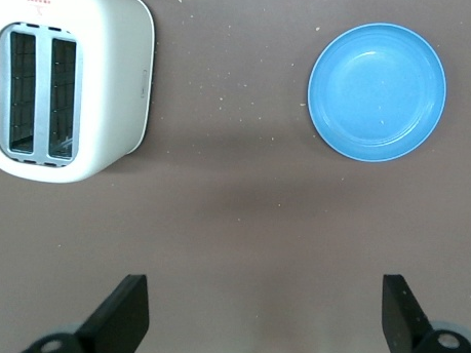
(1) Taking max over x of the image's centre point and the blue plate near (378, 79), which would be picked, the centre or the object?
Solution: the object
(2) Measuring x from the photo's centre, increasing to the right, is the blue plate near (378, 79)'s horizontal error negative or positive?
Solution: positive
(3) Hit the white toaster near (68, 43) from its left side, as seen in the image: would it move toward the picture's middle?
Solution: yes
